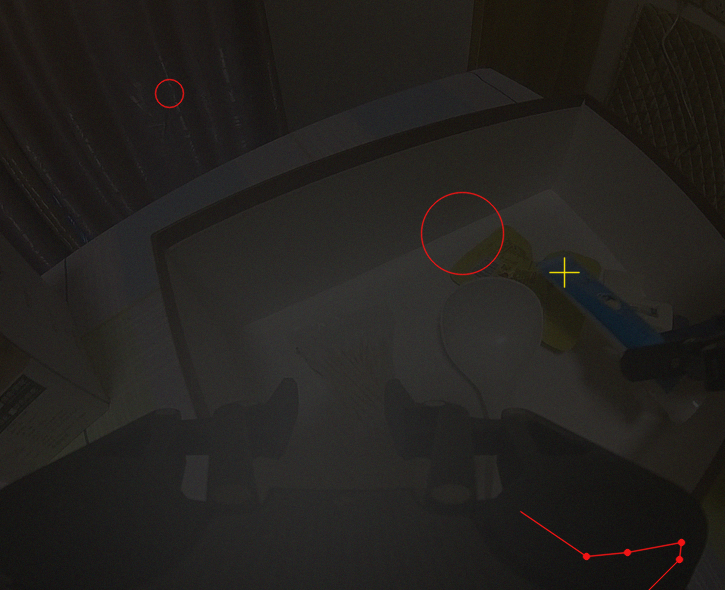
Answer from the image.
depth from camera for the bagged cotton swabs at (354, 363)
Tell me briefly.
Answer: Maybe 0.238 meters.
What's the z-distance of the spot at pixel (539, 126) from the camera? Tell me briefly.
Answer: The spot at pixel (539, 126) sits about 0.249 meters away.
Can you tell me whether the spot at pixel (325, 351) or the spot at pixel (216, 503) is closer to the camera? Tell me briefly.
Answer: The spot at pixel (216, 503) is nearer the lens.
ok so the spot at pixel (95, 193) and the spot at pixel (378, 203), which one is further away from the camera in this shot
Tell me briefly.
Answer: The spot at pixel (95, 193) sits farther back.
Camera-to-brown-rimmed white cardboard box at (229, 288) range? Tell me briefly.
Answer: Somewhere near 0.228 meters.
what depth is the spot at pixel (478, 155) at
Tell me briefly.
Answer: Around 0.245 meters.
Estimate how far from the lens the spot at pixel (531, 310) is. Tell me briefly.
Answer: The depth is 0.240 meters.
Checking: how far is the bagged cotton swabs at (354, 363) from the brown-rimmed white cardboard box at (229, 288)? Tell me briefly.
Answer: roughly 0.094 meters
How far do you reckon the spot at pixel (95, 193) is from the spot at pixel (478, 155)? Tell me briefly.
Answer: Somewhere around 1.284 meters.
